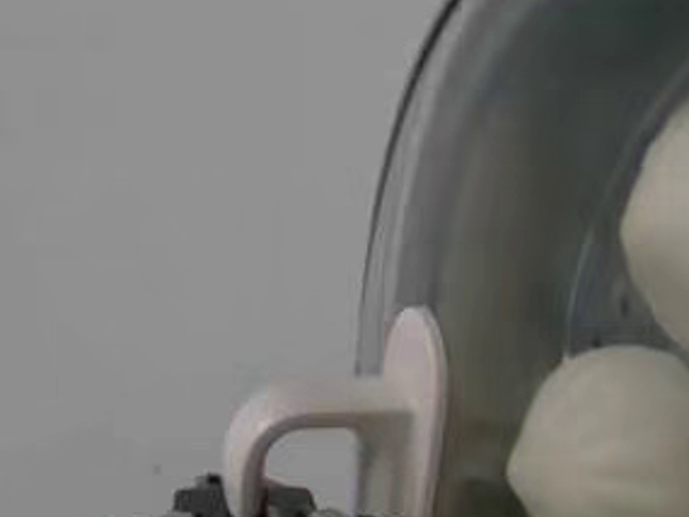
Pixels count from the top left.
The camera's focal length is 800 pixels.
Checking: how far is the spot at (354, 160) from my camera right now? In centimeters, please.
52.5 centimetres
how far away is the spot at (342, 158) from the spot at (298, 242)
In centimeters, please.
6.1 centimetres
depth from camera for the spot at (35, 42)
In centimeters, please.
47.5 centimetres
